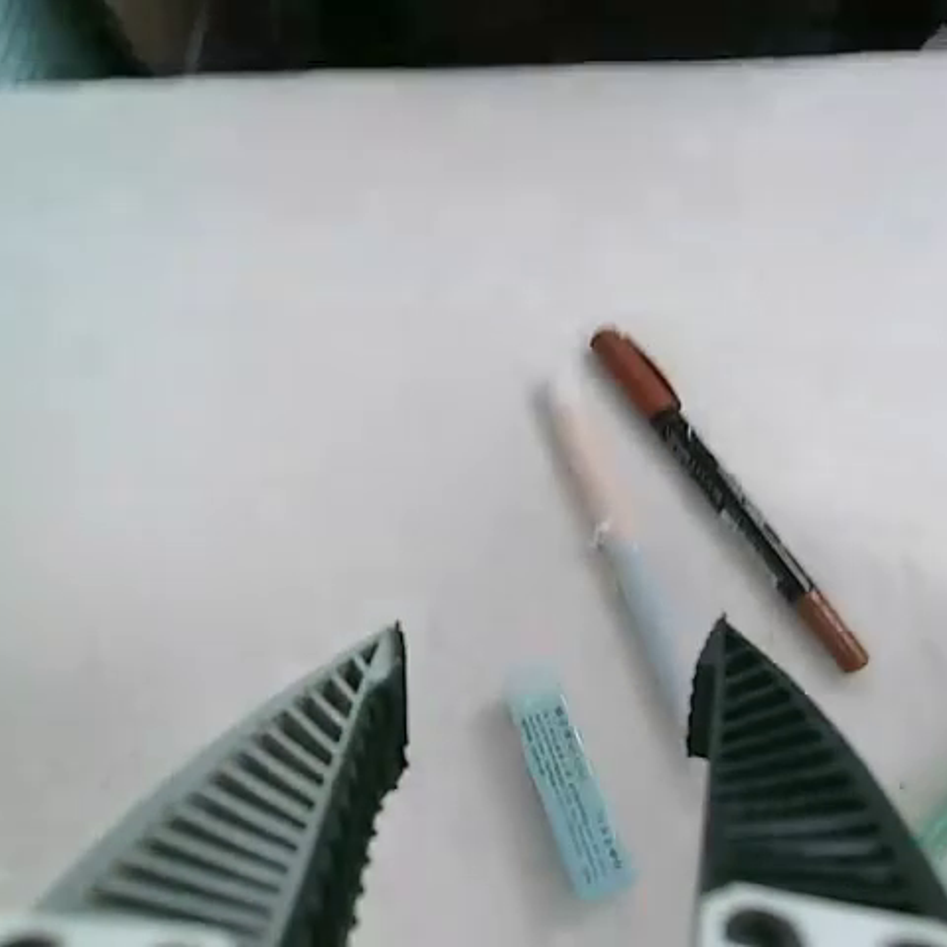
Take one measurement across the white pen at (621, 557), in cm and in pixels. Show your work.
Actual size ~ 12.5 cm
Edges: (548, 387), (679, 691)
Apparent size = sqrt((679 - 548)**2 + (691 - 387)**2) = 331 px
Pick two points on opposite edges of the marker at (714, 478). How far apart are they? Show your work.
Actual size ~ 14.7 cm
Edges: (603, 330), (857, 669)
Apparent size = sqrt((857 - 603)**2 + (669 - 330)**2) = 424 px
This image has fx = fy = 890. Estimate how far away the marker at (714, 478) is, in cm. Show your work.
Depth = focal length * actual size / apparent size = 890 * 14.7 / 424 = 30.9 cm
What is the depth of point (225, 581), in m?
0.323
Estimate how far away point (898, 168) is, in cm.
38.7
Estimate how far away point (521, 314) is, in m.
0.368
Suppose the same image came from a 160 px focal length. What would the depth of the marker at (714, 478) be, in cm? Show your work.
Depth = focal length * actual size / apparent size = 160 * 14.7 / 424 = 5.5 cm
